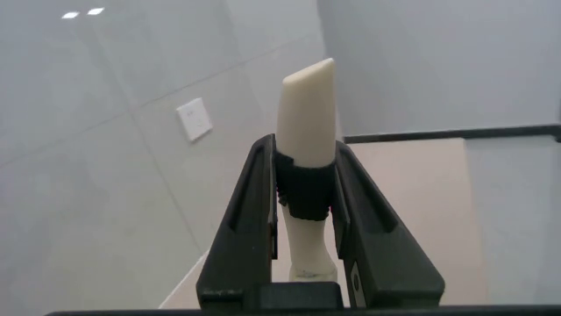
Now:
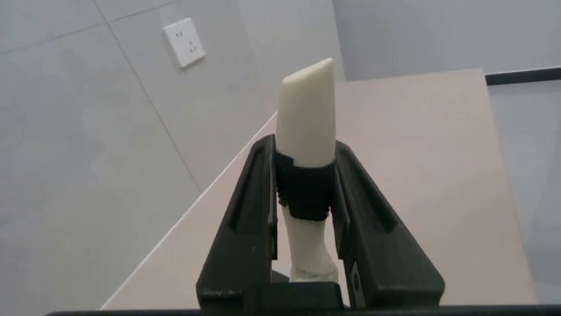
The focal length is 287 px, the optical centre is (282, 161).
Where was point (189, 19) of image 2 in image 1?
[200, 99]
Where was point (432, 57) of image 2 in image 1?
[422, 115]
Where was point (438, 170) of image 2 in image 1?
[422, 240]
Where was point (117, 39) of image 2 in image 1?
[137, 123]
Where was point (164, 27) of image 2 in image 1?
[177, 108]
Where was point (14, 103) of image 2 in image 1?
[49, 186]
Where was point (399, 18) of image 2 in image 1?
[389, 80]
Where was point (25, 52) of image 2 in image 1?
[63, 142]
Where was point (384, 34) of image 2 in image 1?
[376, 94]
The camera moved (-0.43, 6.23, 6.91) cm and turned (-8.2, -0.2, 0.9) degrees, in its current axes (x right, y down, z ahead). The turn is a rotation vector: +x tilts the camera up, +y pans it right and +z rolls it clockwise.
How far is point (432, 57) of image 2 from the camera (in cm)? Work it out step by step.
Same point in image 1: (422, 115)
Lens distortion: small
Without the rotation = (422, 115) rotated by (8.2, 0.2, -0.9) degrees = (427, 69)
Parallax in y = 69 - 57 = 12 px
Pixels from centre = 69 - 161 = -92 px
Depth = (focal length * move down - pixels from centre * move ahead) / parallax = (287 * 6.23 - (-92) * 6.91) / 12 = (1788.01 - (-635.72)) / 12 = 2423.73 / 12 = 202.0 cm
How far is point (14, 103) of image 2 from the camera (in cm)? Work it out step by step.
Same point in image 1: (49, 186)
Lens distortion: too large to triangulate
Estimated depth ~ 39.7 cm
